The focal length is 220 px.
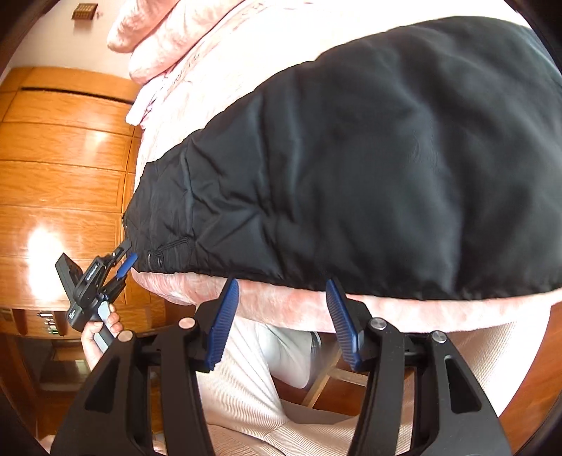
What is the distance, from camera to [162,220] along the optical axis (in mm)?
324

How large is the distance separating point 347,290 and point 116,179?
6.717 ft

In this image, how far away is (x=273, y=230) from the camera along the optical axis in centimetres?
19.6

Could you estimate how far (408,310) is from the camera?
0.12 meters

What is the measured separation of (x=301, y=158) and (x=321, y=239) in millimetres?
67

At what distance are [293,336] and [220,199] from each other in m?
0.49

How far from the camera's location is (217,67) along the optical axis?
322 millimetres

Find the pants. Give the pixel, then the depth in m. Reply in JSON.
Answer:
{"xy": [369, 158], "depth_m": 0.132}

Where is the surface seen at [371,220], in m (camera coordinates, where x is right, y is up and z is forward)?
(0.058, 0.006, 0.132)

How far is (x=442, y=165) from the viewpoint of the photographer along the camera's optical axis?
0.325ft

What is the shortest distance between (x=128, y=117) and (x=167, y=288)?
78.7 cm

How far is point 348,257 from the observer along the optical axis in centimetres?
14.2

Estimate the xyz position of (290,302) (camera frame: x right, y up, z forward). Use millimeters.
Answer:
(8, -67, 191)

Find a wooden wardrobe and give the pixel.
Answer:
(63, 158)

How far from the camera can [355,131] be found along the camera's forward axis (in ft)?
0.43

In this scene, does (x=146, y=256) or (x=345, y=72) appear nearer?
(x=345, y=72)

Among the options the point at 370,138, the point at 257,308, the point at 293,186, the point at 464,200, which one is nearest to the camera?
the point at 464,200

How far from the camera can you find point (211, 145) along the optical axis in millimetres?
234

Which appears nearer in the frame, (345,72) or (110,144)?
(345,72)
